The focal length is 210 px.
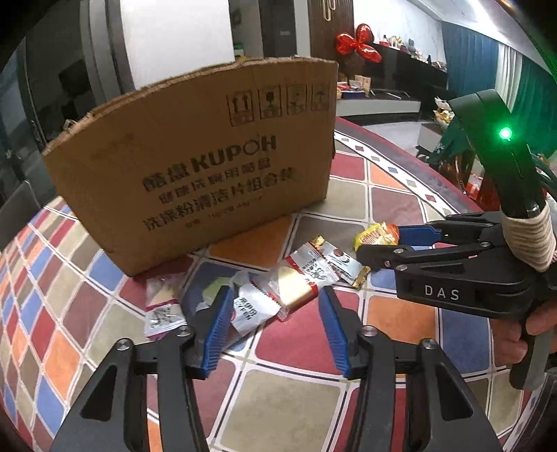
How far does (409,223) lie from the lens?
20.6 cm

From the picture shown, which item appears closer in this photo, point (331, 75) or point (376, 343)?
point (376, 343)

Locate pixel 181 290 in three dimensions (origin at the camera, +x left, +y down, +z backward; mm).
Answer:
(83, 48, -171)

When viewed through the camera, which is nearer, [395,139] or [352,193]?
[352,193]

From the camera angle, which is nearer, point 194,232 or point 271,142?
point 271,142

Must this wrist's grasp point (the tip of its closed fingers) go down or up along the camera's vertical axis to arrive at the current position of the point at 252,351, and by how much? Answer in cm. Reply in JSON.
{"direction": "down", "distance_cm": 4.8}

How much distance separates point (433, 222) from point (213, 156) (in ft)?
0.614

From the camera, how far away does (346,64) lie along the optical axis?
1.809 m

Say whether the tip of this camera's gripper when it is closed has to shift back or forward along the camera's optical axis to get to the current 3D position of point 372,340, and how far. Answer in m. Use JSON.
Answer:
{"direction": "back", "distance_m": 0.065}

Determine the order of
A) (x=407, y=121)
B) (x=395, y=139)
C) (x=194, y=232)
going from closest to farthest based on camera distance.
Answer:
(x=194, y=232) → (x=395, y=139) → (x=407, y=121)

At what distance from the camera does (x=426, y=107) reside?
2442mm

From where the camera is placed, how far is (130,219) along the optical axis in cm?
13.7

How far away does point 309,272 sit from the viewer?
168mm

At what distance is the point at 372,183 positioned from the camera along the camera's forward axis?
10.09 inches

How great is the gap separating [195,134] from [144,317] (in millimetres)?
157

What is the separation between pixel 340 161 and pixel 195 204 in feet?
0.737

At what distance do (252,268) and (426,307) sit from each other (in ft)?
0.522

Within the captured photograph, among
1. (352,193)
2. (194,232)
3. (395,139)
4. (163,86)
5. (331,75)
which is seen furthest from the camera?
(395,139)

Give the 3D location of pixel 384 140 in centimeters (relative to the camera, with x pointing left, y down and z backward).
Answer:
(-20.1, -17.6, -33.0)

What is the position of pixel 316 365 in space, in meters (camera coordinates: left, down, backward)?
(-0.028, 0.090, -0.127)

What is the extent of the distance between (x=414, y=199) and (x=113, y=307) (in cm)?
37.0

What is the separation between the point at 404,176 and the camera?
26.5 cm

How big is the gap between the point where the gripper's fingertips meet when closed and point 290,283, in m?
0.034

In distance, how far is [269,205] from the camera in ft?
0.655

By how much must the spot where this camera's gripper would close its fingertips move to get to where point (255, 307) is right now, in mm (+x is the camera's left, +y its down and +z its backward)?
(15, 16, -17)

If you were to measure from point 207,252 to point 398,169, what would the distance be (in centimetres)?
28.9

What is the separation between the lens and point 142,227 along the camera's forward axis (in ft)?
0.487
